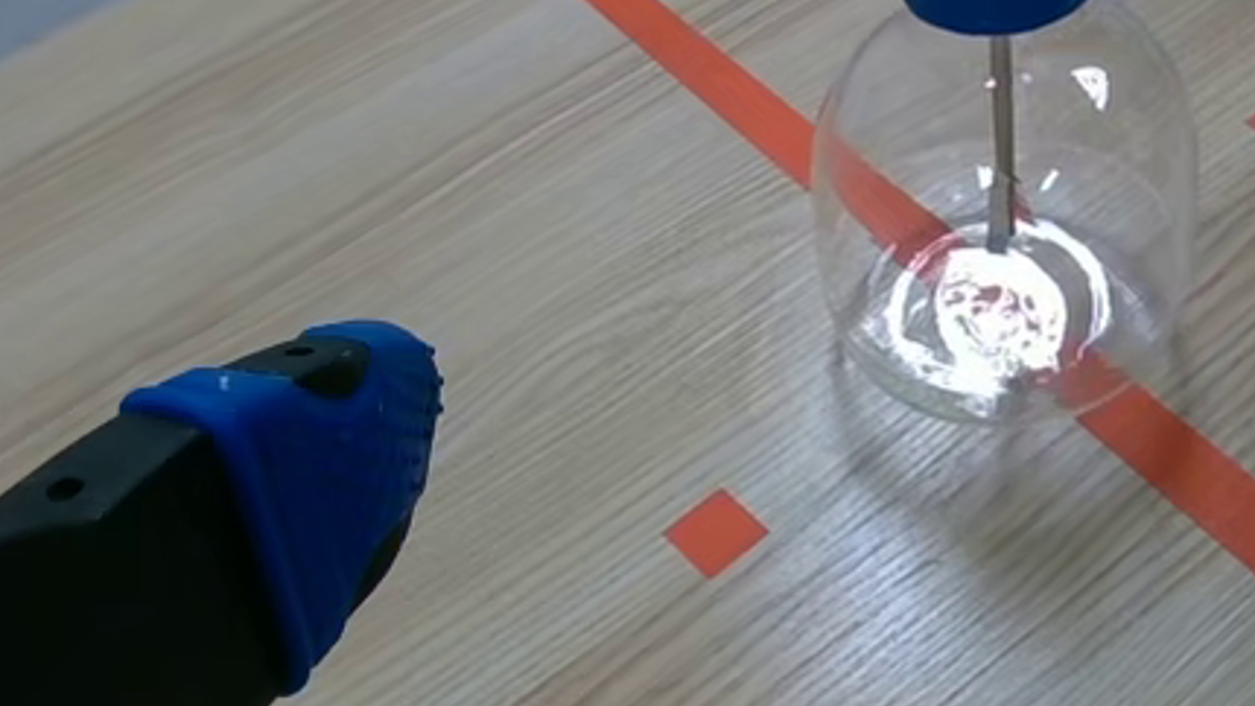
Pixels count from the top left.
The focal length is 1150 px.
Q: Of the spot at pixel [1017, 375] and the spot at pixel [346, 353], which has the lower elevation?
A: the spot at pixel [1017, 375]
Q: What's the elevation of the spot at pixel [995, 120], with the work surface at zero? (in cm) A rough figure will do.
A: 9cm
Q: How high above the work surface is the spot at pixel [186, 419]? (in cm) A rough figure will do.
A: 19cm
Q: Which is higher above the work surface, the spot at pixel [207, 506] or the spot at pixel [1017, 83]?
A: the spot at pixel [207, 506]
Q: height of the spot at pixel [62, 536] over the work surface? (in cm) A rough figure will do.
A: 20cm
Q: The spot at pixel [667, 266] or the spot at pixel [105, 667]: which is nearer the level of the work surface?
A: the spot at pixel [667, 266]
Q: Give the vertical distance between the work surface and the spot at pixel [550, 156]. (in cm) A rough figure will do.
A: 0cm
